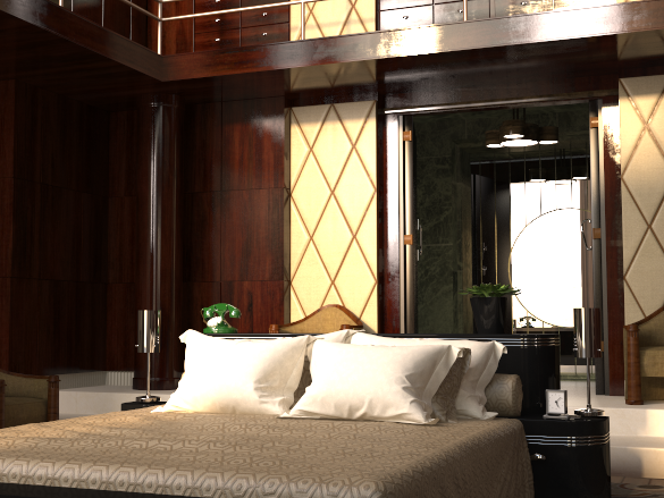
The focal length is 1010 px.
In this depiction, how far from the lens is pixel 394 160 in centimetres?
657

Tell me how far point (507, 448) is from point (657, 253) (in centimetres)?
299

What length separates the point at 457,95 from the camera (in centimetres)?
645

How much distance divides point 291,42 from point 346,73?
386 mm

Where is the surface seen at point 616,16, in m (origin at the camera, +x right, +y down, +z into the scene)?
(1.48, -1.21, 5.29)

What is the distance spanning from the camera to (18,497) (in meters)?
2.16

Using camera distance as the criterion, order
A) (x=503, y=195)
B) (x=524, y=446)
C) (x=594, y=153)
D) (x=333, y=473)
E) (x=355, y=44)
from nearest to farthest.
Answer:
(x=333, y=473) → (x=524, y=446) → (x=355, y=44) → (x=594, y=153) → (x=503, y=195)

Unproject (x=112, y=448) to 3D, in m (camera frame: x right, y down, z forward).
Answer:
(-0.56, 0.51, 2.58)

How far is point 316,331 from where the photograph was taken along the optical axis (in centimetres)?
636

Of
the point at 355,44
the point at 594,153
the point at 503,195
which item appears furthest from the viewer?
the point at 503,195

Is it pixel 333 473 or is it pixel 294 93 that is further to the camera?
pixel 294 93

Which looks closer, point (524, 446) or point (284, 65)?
point (524, 446)

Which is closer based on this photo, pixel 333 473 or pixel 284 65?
pixel 333 473

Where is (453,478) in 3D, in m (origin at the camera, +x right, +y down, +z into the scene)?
(0.31, 0.58, 2.55)

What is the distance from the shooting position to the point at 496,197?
8.13m

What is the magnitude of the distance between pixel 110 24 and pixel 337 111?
168 cm

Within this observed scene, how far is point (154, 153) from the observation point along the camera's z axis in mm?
6515

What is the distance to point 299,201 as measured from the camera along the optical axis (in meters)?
6.64

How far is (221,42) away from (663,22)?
120 inches

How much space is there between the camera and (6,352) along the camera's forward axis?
236 inches

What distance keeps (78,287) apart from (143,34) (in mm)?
1904

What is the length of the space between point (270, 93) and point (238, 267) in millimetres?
1161

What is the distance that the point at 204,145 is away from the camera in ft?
22.3
